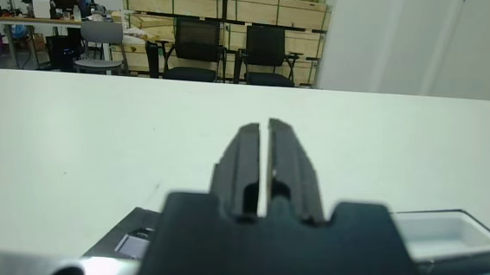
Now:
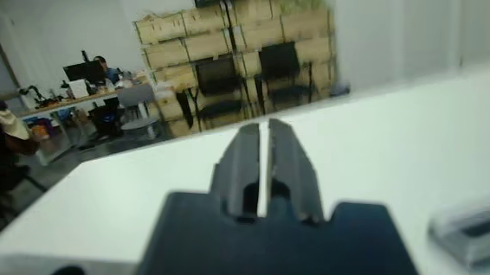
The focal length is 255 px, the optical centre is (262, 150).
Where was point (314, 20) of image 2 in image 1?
[311, 12]
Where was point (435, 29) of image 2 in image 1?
[418, 58]
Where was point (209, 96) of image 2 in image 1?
[182, 57]
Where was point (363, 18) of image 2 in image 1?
[357, 26]
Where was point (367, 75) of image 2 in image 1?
[346, 83]
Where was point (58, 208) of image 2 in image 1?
out of view
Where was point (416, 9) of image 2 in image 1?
[407, 33]
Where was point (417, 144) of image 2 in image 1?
[371, 139]
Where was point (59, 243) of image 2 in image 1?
out of view
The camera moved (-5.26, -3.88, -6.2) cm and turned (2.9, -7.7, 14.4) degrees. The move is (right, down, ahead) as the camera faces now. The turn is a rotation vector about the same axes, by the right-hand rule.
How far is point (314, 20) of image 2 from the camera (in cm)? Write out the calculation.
Match in image 1: (311, 12)
Lens distortion: small
With the camera's turn undone = (311, 12) rotated by (-2.9, 7.7, -14.4) degrees = (311, 13)
Disparity in y = 13 − 20 = -7 px, too small to triangulate
Depth ≈ 310.7 cm
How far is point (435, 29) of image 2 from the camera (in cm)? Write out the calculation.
Match in image 1: (418, 58)
Lens distortion: small
With the camera's turn undone = (418, 58) rotated by (-2.9, 7.7, -14.4) degrees = (436, 22)
Disparity in y = 22 − 29 = -7 px, too small to triangulate
Depth ≈ 261.4 cm
